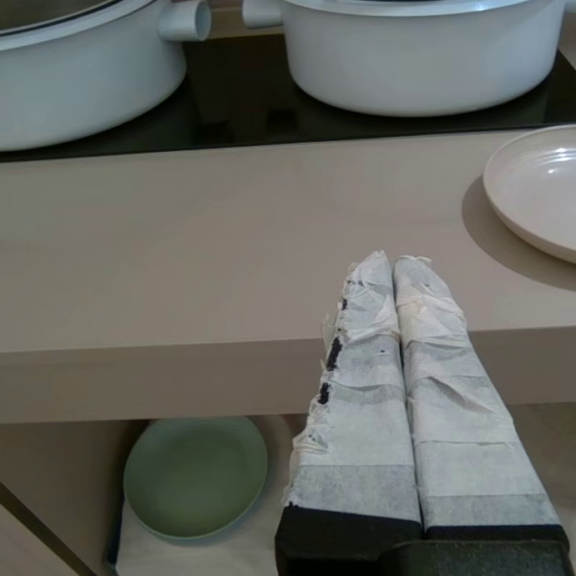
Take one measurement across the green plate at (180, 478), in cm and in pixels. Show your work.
Actual size ≈ 19.5 cm
Opposite edges: (123, 481), (265, 476)
Apparent size = sqrt((265 - 123)^2 + (481 - 476)^2) = 142 px
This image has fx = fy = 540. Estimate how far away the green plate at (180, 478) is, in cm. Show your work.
Depth = focal length * actual size / apparent size = 540 * 19.5 / 142 = 74.2 cm
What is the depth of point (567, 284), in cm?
38.9
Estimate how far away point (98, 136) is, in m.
0.61
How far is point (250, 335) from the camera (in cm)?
37.4
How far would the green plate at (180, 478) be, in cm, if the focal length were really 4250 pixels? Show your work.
Depth = focal length * actual size / apparent size = 4250 * 19.5 / 142 = 583.6 cm
